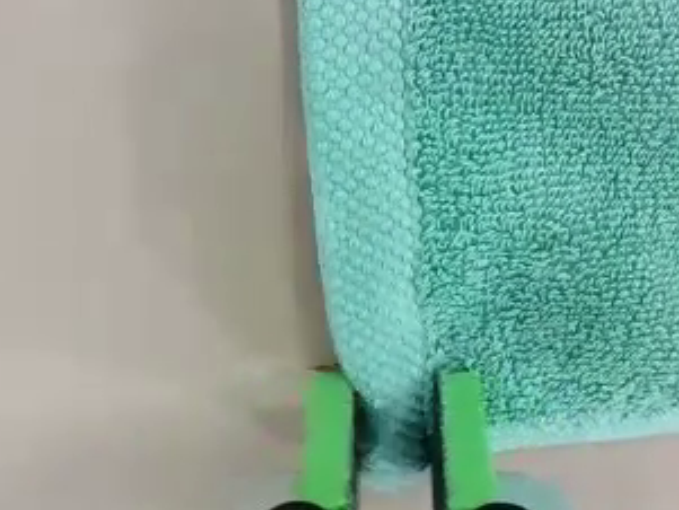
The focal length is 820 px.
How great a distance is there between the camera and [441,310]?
0.148 meters

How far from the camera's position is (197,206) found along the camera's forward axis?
5.47 inches

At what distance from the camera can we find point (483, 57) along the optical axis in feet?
0.430

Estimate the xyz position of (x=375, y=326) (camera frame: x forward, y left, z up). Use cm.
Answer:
(14.6, -0.6, -1.3)

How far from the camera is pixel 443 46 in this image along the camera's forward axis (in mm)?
130

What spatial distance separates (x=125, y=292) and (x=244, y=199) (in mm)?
28

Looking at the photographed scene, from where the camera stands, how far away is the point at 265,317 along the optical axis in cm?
14.7

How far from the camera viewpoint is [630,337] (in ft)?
0.503

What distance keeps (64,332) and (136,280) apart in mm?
18

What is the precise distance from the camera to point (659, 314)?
15.2 centimetres

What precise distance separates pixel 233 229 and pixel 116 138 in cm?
2.6

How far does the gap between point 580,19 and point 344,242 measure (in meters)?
0.056

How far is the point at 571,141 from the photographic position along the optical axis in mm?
138

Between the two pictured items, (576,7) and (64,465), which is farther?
(64,465)

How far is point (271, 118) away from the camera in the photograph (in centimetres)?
13.4

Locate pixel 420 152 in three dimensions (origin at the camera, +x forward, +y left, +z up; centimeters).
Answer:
(13.7, -1.4, 1.7)

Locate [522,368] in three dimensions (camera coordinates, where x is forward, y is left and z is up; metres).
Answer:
(0.154, -0.035, -0.022)

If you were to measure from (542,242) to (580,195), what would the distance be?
0.011m

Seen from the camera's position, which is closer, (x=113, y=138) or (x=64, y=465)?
(x=113, y=138)

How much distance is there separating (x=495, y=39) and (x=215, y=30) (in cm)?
4.6

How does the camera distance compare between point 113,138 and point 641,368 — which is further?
point 641,368
